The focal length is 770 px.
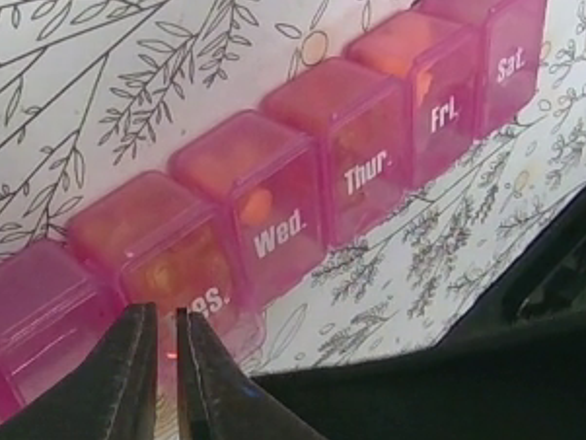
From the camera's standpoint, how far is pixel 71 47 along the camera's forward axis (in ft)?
0.46

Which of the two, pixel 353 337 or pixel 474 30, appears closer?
pixel 474 30

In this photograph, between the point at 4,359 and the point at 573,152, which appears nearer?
the point at 4,359

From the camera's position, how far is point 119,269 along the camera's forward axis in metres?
0.15

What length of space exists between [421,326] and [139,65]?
7.40 inches

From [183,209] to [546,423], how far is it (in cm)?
7.7

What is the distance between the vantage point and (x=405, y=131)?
0.632 feet

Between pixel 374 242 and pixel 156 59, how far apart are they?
0.12 m

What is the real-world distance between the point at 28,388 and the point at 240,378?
0.191 feet

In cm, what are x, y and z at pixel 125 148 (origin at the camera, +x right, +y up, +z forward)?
(-3.6, 1.5, 16.1)

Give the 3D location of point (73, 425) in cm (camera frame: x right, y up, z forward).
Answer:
(-2.5, -2.3, 8.3)

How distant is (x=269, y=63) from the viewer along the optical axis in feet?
0.59

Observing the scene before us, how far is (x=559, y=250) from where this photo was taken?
0.37 meters

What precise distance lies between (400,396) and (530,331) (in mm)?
23

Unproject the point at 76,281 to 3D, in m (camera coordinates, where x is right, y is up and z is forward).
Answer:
(-0.042, -0.012, 0.144)

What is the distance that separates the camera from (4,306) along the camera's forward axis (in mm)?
139

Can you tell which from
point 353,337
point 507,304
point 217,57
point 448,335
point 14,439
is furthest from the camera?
point 507,304

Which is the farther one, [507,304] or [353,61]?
[507,304]

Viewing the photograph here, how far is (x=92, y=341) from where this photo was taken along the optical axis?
14.8 cm

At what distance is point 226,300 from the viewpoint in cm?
16.9

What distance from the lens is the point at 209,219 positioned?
6.17 inches

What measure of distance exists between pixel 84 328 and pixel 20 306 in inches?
0.54

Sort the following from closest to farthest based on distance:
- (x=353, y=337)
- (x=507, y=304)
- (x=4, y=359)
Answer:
(x=4, y=359) → (x=353, y=337) → (x=507, y=304)
